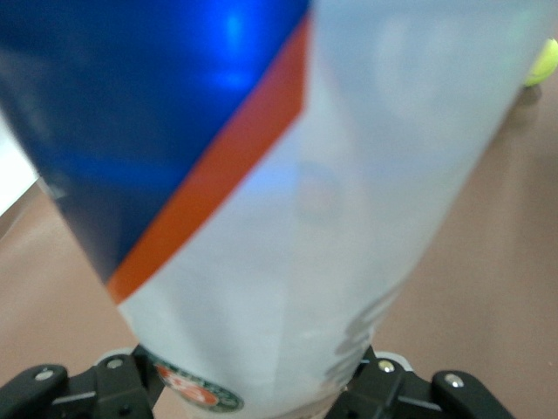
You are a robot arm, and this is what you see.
**Question:** Please estimate how far pixel 85,367 lies from the can at 305,175. Report lengths in centimetres. Just the number.
**Answer:** 30.4

**Question:** depth of pixel 85,367
Report lengths in centimetres. Just the number.
**Answer:** 29.8

**Question:** What's the depth of the can at 305,175 in this frame, in centimetres? Just the number.
**Answer:** 10.7

